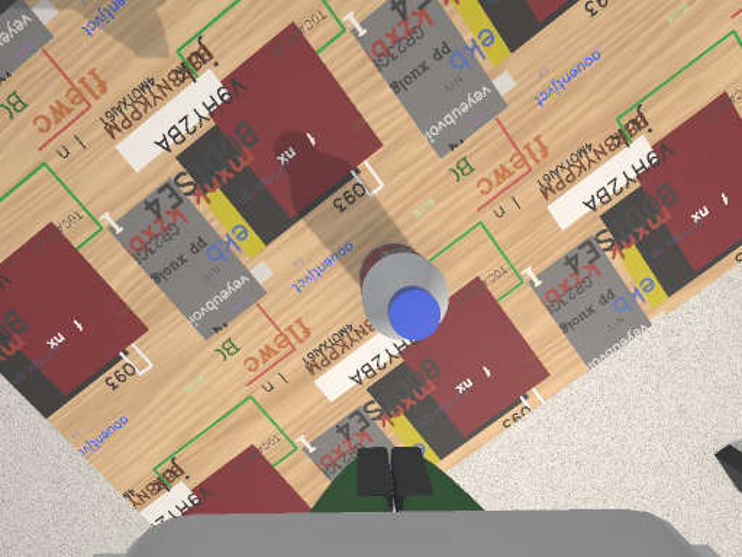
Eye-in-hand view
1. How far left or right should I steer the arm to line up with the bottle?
right 2 cm
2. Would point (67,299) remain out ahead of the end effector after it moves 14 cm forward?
yes
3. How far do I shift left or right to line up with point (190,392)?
left 17 cm
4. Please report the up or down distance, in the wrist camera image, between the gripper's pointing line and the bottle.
up 3 cm
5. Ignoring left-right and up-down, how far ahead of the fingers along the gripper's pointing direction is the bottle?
11 cm
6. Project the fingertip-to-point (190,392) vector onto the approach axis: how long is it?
26 cm
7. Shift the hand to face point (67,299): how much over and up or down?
left 27 cm; up 0 cm
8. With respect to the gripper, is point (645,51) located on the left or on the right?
right
